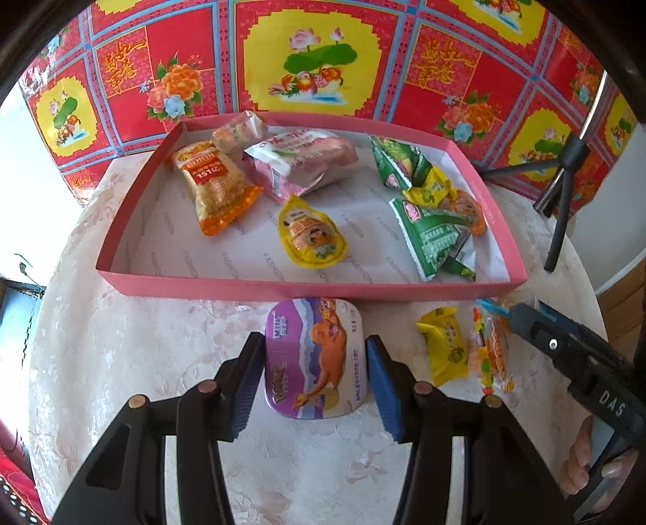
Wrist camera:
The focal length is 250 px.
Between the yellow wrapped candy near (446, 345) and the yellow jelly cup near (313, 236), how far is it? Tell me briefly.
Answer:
The distance is about 9.6 centimetres.
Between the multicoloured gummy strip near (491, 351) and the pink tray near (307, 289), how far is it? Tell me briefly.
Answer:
The distance is about 10.5 centimetres.
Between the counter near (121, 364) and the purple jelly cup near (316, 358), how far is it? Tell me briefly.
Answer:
The distance is about 11.5 centimetres.
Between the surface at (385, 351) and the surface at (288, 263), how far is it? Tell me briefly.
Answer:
The distance is about 7.8 centimetres.
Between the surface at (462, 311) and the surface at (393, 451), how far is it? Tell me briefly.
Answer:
The distance is about 10.1 centimetres.
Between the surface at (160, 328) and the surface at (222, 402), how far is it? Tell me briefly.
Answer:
The distance is about 7.9 centimetres.
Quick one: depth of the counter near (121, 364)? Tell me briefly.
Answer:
Estimated at 10.6 centimetres.
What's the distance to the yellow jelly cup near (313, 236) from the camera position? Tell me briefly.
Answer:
Close to 13.8 centimetres.
